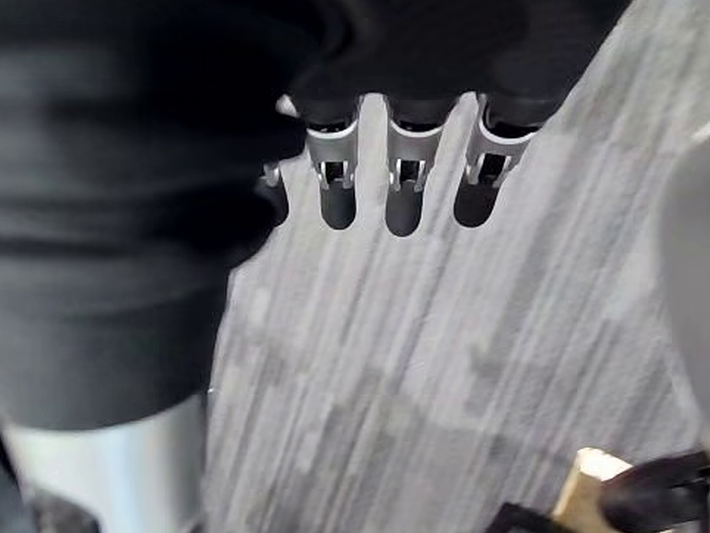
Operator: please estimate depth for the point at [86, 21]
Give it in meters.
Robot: 0.043 m.
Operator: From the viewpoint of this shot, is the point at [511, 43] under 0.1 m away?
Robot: Yes.
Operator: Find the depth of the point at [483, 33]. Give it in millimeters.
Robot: 72 mm.
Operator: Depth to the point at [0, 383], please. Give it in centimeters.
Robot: 5.7 cm.
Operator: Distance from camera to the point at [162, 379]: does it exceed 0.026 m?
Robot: Yes.
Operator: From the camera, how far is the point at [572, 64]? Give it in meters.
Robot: 0.083 m.
